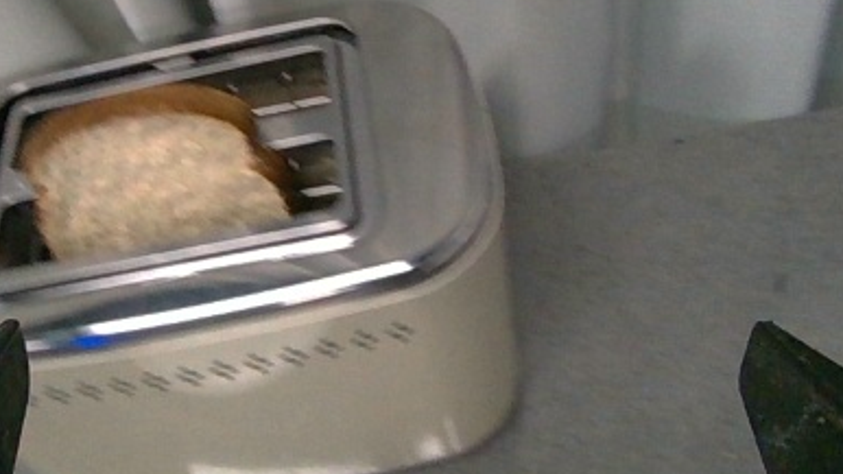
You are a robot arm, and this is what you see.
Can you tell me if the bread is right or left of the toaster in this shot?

left

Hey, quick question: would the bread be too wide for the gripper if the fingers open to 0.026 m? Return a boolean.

true

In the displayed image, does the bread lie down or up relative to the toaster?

up

